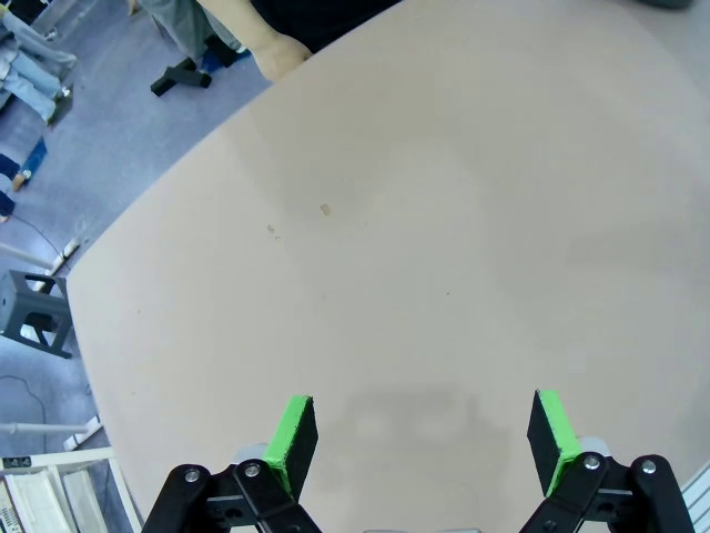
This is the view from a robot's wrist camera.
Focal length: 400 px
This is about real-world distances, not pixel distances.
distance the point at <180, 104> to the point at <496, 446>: 209.8 cm
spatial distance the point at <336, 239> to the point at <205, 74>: 185.0 cm
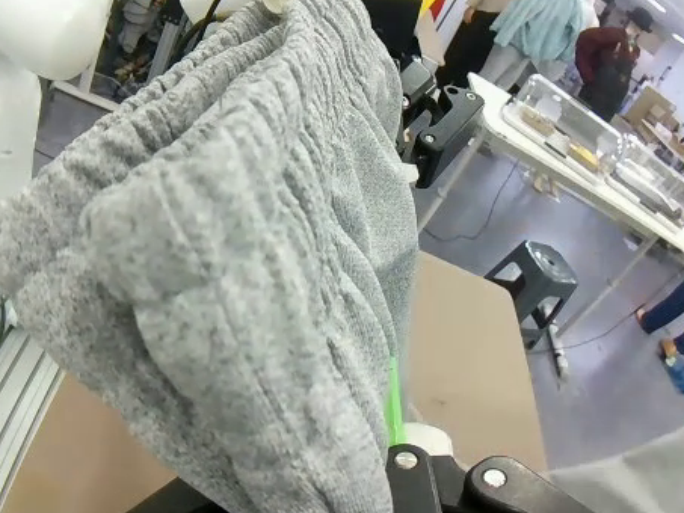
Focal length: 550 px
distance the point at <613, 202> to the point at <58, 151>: 215.7 cm
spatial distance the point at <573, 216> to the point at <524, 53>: 135.5 cm
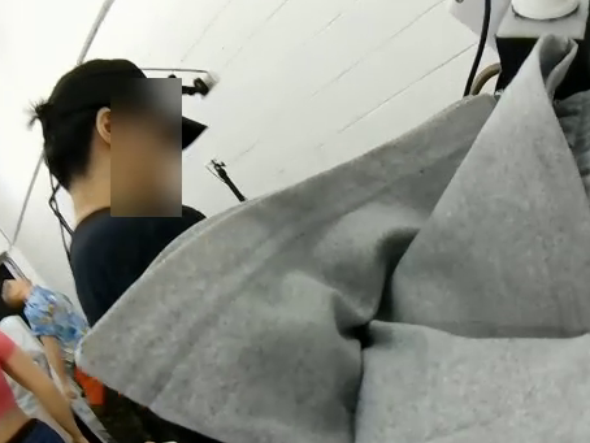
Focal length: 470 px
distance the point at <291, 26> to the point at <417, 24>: 53.4 cm
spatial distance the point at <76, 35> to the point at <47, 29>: 29.8 cm
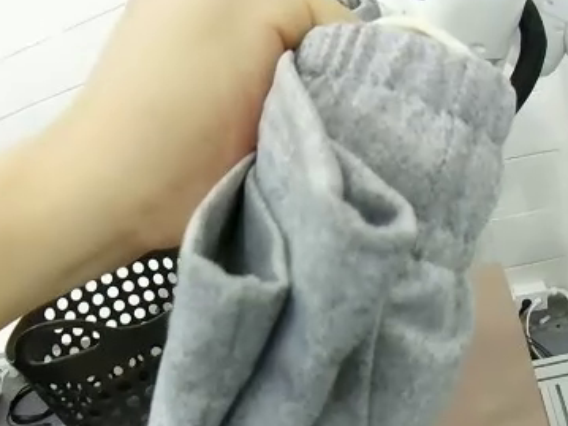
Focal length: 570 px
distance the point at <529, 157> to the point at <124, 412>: 151.1 cm
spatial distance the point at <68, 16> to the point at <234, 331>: 186.6 cm
